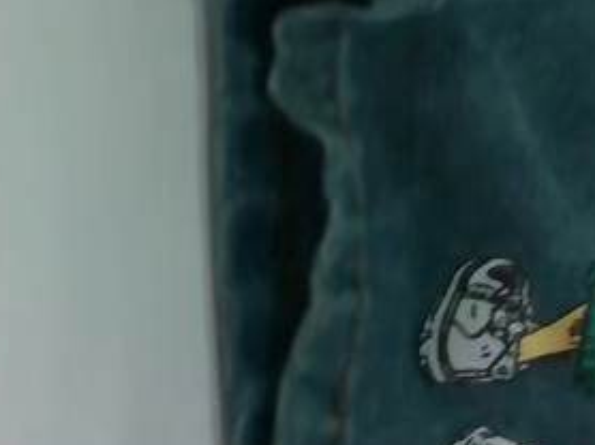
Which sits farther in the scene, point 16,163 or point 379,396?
point 379,396

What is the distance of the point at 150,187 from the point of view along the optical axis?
210mm

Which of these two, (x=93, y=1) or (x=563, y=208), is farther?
(x=563, y=208)

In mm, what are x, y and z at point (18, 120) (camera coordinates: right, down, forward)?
(-42, -15, 194)

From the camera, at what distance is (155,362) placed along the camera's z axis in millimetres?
207

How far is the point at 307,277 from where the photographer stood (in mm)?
223

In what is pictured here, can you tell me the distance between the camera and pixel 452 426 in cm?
24.2

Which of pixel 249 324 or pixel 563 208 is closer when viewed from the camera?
pixel 249 324

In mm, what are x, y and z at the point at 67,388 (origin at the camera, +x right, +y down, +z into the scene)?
(-35, 25, 196)

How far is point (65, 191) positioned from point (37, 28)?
2.6 centimetres

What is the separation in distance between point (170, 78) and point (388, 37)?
0.040m

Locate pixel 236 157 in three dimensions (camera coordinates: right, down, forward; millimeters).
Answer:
(-10, -11, 218)

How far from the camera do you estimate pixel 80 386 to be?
0.197 meters

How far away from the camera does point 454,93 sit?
9.30 inches

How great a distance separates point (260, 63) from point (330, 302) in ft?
0.139

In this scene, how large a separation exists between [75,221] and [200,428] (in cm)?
4.0

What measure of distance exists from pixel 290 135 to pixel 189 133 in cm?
1.8

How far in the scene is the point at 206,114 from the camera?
21.8 centimetres

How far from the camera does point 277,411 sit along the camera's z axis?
0.217m

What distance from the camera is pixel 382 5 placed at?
0.210 meters

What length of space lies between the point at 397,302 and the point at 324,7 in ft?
0.184
